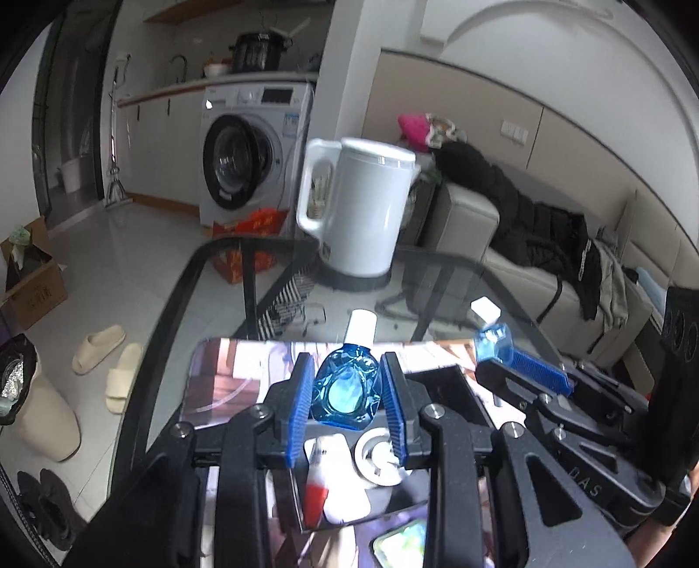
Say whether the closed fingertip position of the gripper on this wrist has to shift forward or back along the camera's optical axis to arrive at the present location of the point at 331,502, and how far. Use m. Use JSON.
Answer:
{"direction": "forward", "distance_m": 0.039}

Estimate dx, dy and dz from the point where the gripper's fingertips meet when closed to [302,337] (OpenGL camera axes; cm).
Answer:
(-5.9, -2.6, -21.1)

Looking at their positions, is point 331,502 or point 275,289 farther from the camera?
point 275,289

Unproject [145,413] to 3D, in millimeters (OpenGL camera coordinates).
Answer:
(-219, -133, -205)

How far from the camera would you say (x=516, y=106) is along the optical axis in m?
1.07

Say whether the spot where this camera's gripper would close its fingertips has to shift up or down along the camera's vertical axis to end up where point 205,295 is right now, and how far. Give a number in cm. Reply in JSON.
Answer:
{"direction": "up", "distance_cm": 2.7}

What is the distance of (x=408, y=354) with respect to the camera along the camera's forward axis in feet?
1.13

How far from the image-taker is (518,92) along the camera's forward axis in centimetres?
101.4

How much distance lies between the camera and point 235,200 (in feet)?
3.72

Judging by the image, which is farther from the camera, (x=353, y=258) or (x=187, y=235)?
(x=187, y=235)

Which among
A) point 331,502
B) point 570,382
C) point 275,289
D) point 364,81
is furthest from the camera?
point 364,81

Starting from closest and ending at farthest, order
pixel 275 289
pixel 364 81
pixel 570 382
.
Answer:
pixel 570 382
pixel 275 289
pixel 364 81

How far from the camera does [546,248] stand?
3.001 ft

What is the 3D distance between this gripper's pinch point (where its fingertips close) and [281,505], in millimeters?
163

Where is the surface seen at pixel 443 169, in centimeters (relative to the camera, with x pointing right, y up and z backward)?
(41.7, 52.9, -103.3)

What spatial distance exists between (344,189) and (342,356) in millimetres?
353

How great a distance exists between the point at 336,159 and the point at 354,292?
223 millimetres

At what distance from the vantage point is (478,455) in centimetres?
6.3

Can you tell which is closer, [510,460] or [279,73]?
[510,460]

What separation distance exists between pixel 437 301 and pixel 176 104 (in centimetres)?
176.5

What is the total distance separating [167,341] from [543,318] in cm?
127.0

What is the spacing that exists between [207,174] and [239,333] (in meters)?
1.20

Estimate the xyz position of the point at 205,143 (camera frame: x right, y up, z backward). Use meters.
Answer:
(-0.721, 0.743, -1.073)

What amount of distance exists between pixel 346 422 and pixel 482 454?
0.06 m

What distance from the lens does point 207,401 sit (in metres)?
0.23

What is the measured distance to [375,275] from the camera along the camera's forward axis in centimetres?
49.3

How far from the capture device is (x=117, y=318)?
76.0 cm
